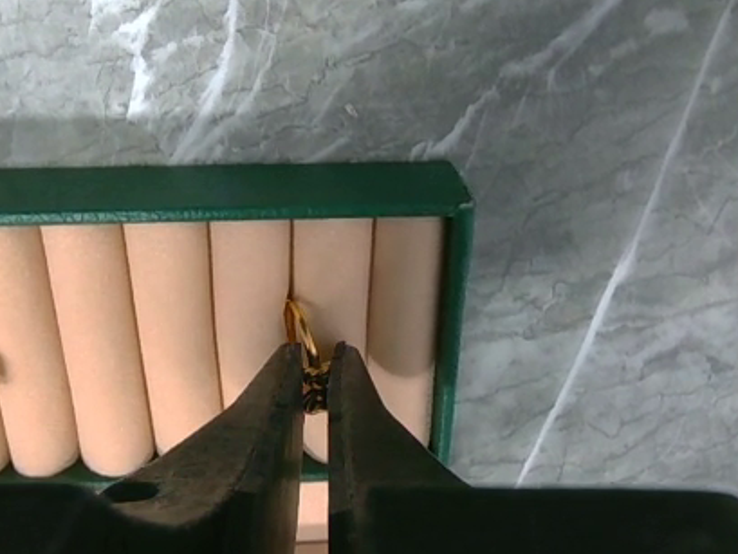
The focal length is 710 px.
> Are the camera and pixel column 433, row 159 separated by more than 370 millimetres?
no
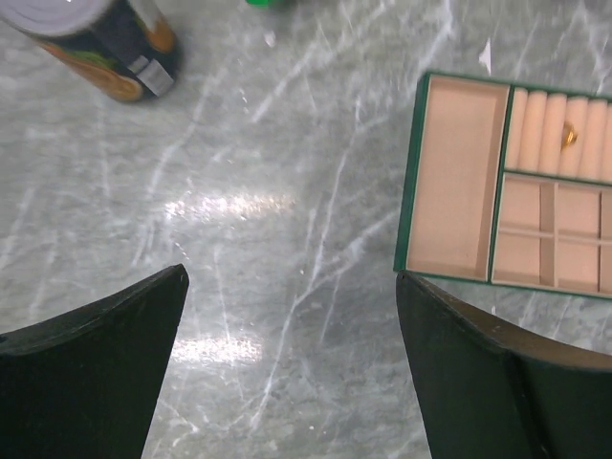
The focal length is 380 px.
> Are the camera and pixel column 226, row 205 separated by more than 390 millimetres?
no
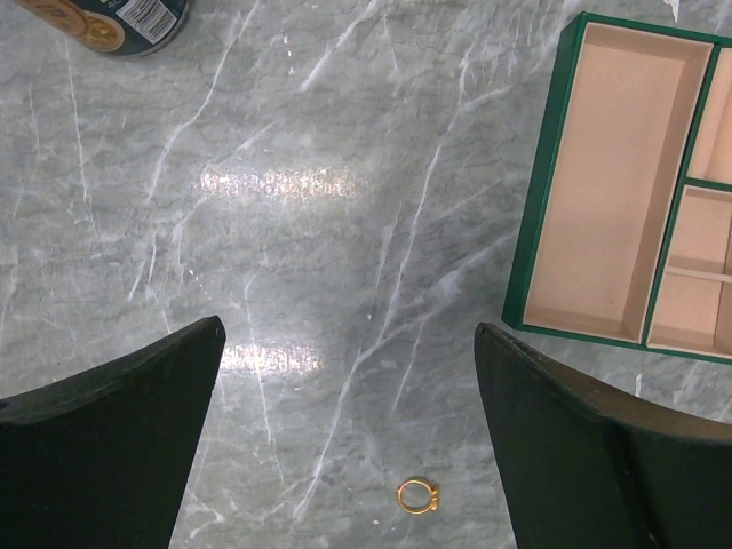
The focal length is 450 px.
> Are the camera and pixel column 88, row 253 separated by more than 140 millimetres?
yes
